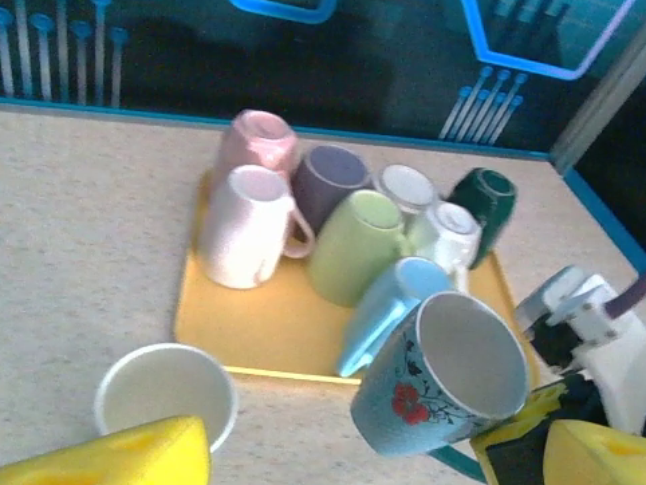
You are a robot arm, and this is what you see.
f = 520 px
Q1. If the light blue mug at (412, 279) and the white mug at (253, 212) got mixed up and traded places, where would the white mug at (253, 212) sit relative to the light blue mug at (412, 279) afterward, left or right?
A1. Right

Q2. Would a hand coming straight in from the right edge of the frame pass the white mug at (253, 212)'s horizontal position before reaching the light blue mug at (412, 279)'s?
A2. No

